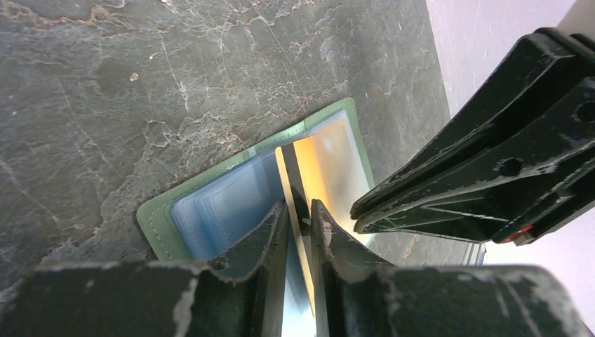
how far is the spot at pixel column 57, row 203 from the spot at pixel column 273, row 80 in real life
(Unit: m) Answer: Roughly 0.115 m
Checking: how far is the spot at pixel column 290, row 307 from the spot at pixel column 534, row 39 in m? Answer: Roughly 0.165 m
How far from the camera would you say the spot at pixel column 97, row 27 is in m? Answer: Roughly 0.104 m
